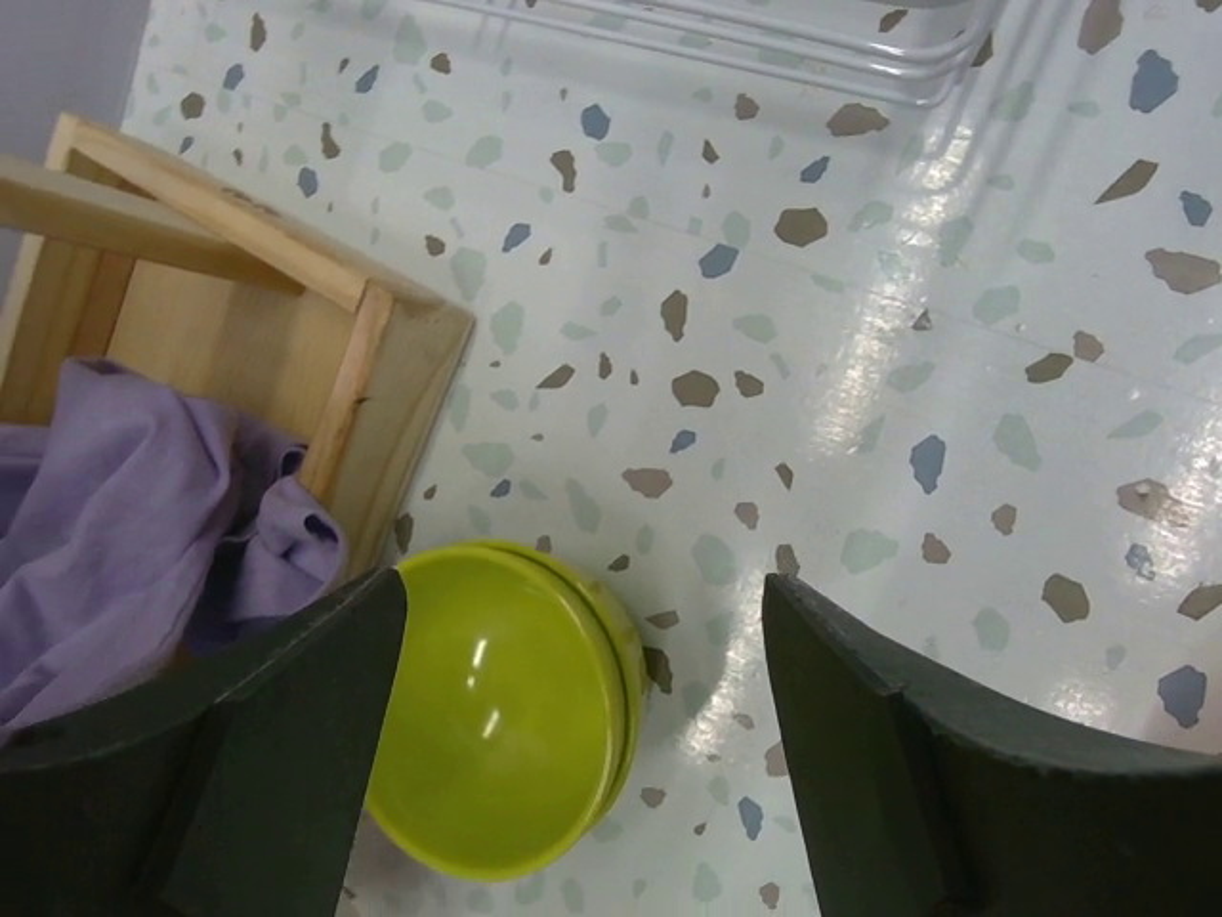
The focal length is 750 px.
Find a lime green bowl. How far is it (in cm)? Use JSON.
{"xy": [499, 759], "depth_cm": 28.5}
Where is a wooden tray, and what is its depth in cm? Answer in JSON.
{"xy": [214, 300], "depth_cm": 38.6}
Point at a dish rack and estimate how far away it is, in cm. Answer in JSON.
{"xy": [888, 52], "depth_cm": 26.0}
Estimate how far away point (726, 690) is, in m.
0.285
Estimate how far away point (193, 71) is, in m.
0.399
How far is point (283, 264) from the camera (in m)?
0.302
